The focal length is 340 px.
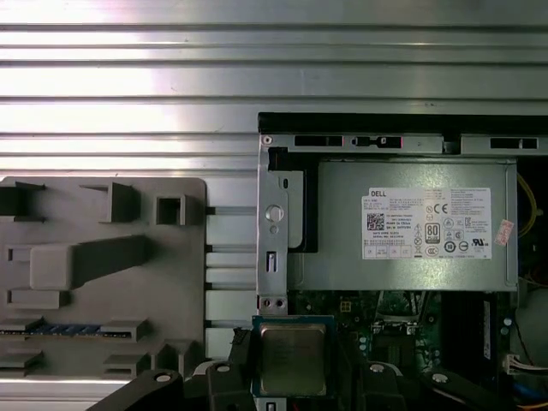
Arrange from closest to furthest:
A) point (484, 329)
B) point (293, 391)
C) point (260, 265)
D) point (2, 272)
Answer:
point (293, 391) → point (260, 265) → point (484, 329) → point (2, 272)

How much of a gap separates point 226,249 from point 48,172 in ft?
0.695

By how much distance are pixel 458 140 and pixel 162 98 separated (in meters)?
0.296

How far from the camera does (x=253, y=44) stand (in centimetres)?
36.5

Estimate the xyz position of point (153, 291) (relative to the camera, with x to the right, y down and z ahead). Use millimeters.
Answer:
(-126, 85, 352)

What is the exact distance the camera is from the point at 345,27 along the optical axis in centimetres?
36.4

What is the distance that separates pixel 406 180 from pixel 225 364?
14.6cm

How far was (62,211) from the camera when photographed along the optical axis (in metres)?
0.355

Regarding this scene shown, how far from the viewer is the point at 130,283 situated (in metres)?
0.352

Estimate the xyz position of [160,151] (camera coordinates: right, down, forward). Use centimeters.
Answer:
(-12.2, -6.2, 36.3)

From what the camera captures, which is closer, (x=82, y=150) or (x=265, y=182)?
(x=265, y=182)

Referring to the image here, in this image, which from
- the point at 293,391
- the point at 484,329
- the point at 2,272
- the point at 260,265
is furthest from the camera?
the point at 2,272

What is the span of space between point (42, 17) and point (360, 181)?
0.400m

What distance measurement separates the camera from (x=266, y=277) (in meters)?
0.186

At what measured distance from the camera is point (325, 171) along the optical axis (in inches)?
7.93

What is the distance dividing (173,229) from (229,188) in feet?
0.237

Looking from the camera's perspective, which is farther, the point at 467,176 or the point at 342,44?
the point at 342,44

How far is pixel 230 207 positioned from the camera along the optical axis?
360 mm

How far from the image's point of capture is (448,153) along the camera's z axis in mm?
193

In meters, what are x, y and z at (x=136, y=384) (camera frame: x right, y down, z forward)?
(-0.040, 0.051, 0.098)

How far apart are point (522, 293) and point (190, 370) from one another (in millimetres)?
346

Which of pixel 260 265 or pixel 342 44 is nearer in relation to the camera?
pixel 260 265

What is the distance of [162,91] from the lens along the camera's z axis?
14.36 inches
